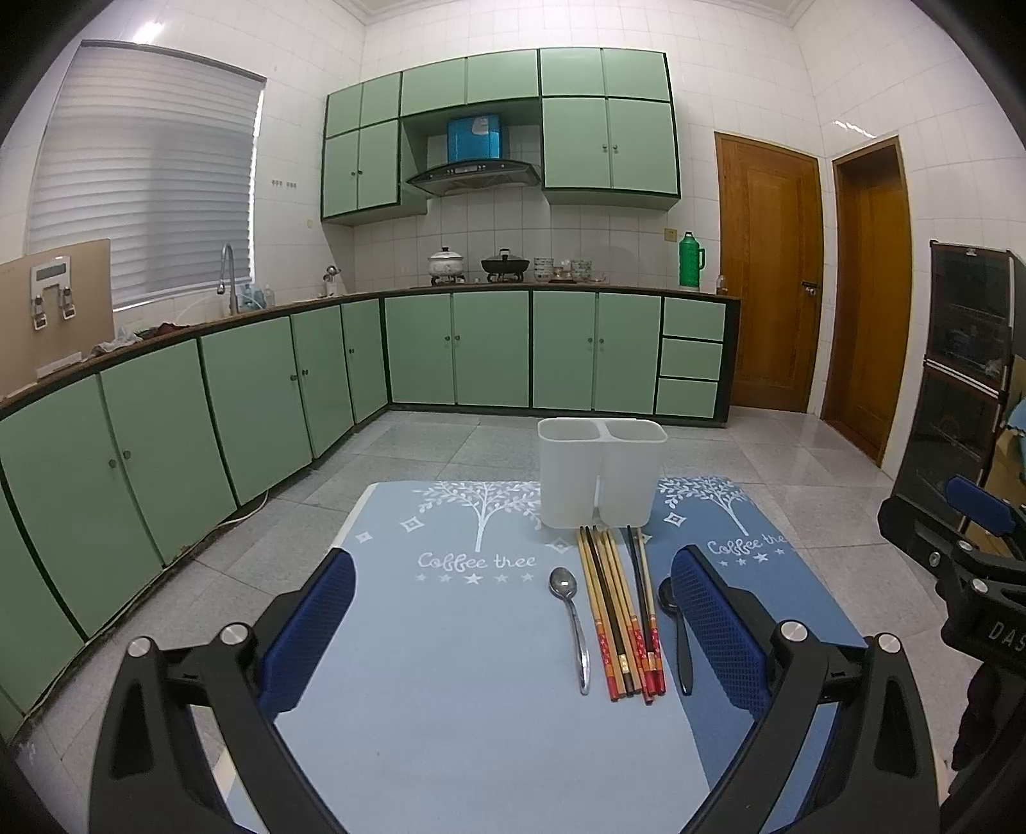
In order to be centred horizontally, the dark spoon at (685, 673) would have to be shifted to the left.
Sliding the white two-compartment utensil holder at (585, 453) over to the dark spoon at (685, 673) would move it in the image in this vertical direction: down.
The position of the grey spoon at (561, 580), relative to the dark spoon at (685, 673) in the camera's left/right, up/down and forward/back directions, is 97 mm to the left, 53 mm up and 117 mm forward.
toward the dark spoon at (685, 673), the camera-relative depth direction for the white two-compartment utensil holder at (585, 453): closer
